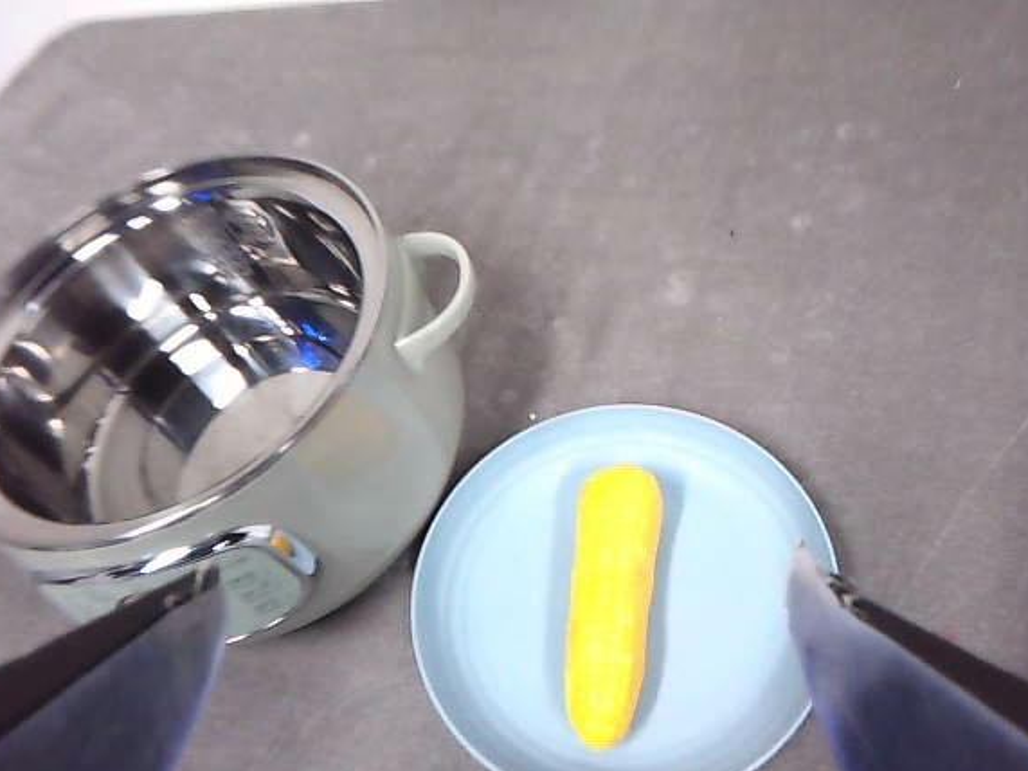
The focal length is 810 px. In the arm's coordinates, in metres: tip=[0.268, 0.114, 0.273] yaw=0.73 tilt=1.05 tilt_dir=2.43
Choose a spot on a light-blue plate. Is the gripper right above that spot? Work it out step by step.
Light-blue plate: pixel (724, 698)
Spot straight below the gripper: below the image
Error right in the image ~ 0.044 m
Error up in the image ~ 0.068 m
Image right, in the arm's axes = (cos(yaw), sin(yaw)) = (cos(0.73), sin(0.73)) = (0.745, 0.667)
Image up, in the arm's axes = (-sin(yaw), cos(yaw)) = (-0.667, 0.745)
Move = error right * image right + error up * image up = 0.044 * (0.745, 0.667) + 0.068 * (-0.667, 0.745) = (-0.013, 0.080) m
New position = tip + move = (0.268, 0.114) + (-0.013, 0.080) = (0.255, 0.194) m
Length of the move = sqrt((-0.013)**2 + 0.080**2) = 0.081 m
Lined up (within 0.02 m)? 0.081 >= 0.02, so no
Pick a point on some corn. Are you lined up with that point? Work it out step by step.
Corn: pixel (620, 499)
Spot straight below the gripper: below the image
Error right in the image ~ 0.008 m
Error up in the image ~ 0.151 m
Image right, in the arm's axes = (cos(yaw), sin(yaw)) = (cos(0.73), sin(0.73)) = (0.745, 0.667)
Image up, in the arm's axes = (-sin(yaw), cos(yaw)) = (-0.667, 0.745)
Move = error right * image right + error up * image up = 0.008 * (0.745, 0.667) + 0.151 * (-0.667, 0.745) = (-0.095, 0.118) m
New position = tip + move = (0.268, 0.114) + (-0.095, 0.118) = (0.173, 0.232) m
Length of the move = sqrt((-0.095)**2 + 0.118**2) = 0.151 m
Lined up (within 0.02 m)? 0.151 >= 0.02, so no
